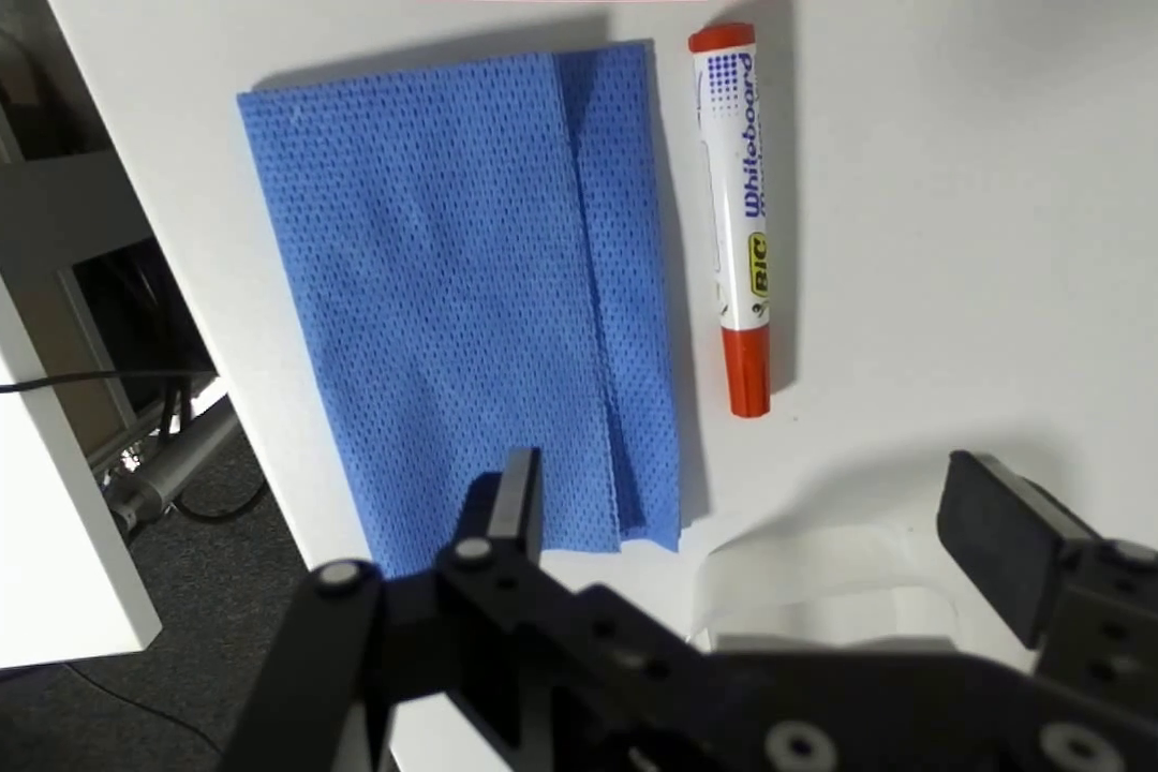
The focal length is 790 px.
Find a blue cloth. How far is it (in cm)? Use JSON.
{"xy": [459, 183], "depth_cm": 26.6}
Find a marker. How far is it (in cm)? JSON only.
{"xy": [721, 44], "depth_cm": 24.0}
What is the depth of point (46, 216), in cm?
58.4
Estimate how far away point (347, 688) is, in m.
0.088
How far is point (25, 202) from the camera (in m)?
0.564
